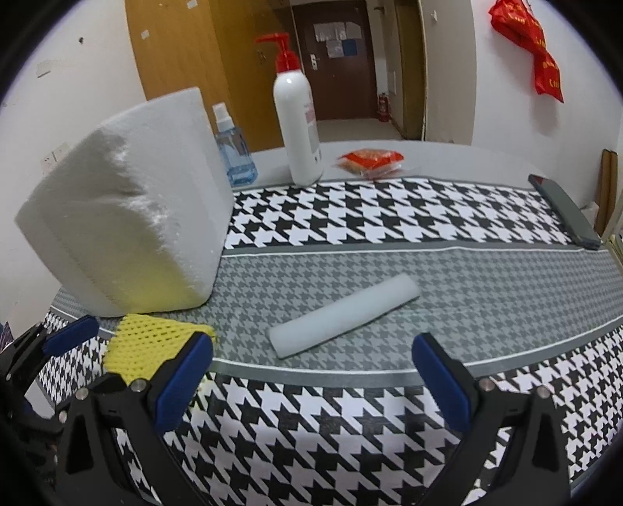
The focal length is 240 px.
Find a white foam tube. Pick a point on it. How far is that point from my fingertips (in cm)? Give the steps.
Where the fingertips would meet: at (313, 330), depth ~ 12.9 cm
White foam tube: at (291, 338), depth ~ 14.8 cm
Forward = object depth - fingertip depth = 14.8 - 12.9 = 1.9 cm
Right of the fingertips ~ -1.4 cm
Down from the fingertips ~ 1.0 cm
Distance = sqrt(forward**2 + right**2 + down**2) = sqrt(1.9**2 + (-1.4)**2 + 1.0**2) = 2.6 cm
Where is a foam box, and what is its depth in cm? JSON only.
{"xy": [128, 222], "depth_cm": 11.5}
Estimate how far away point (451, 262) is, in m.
0.176
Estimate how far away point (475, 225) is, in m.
0.203
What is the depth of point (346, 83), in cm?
270.3
